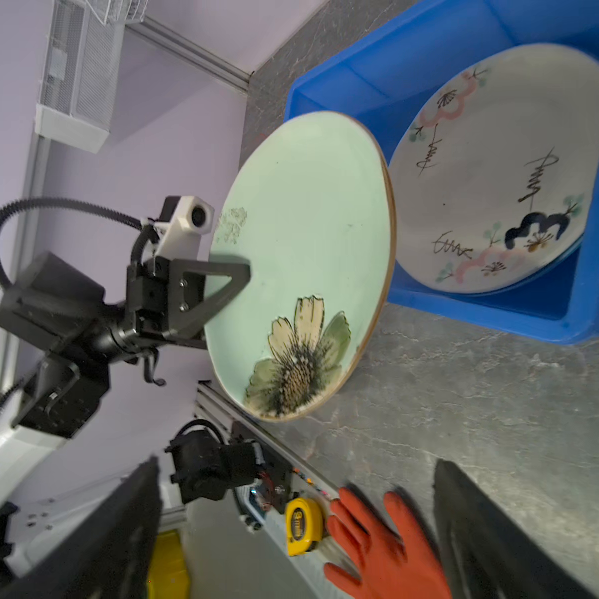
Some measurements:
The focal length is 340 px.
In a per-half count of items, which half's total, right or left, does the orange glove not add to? left
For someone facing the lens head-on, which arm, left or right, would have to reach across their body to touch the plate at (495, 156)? right
